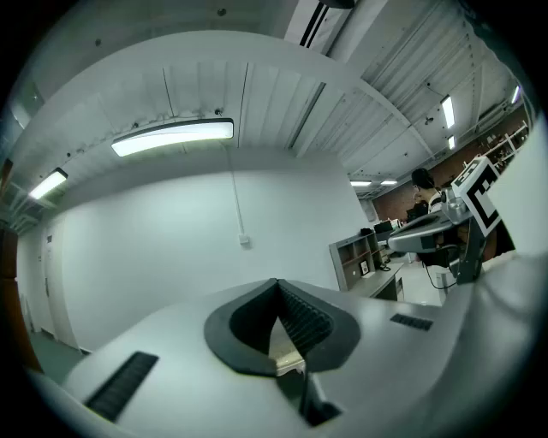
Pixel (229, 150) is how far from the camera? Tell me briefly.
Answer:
The distance between the lens and pixel (229, 150) is 144 cm.
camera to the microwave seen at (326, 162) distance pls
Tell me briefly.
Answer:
No microwave in view, so I can't say.
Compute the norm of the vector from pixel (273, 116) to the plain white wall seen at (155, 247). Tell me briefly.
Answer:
The estimated distance from the plain white wall seen at (155, 247) to pixel (273, 116) is 179 cm.
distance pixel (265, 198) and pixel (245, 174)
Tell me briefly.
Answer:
The direct distance between pixel (265, 198) and pixel (245, 174) works out to 36 cm.
